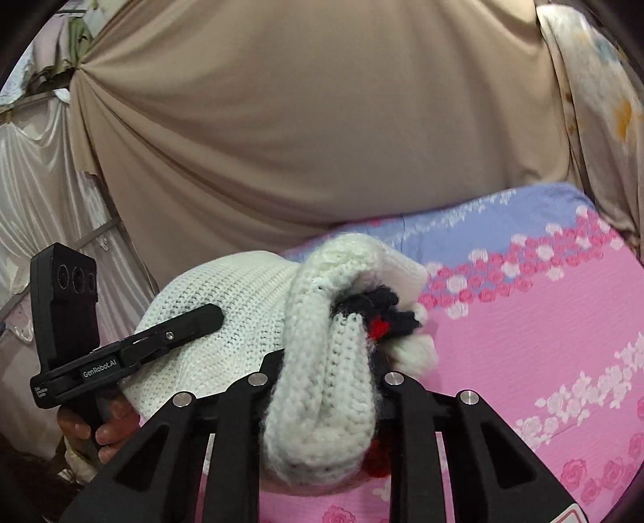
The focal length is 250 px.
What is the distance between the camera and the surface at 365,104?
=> 446 mm
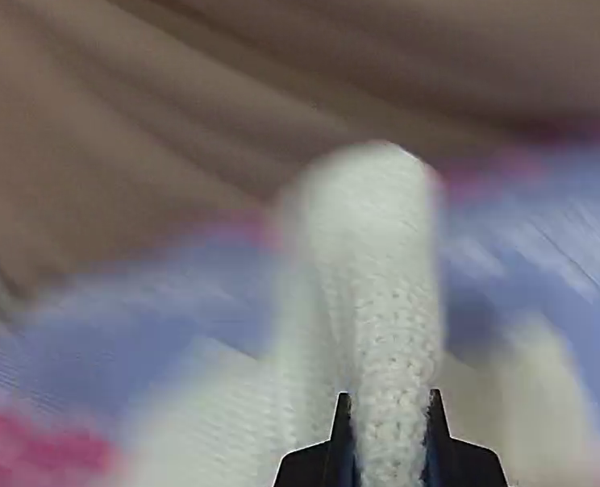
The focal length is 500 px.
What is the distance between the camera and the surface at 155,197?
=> 545 mm
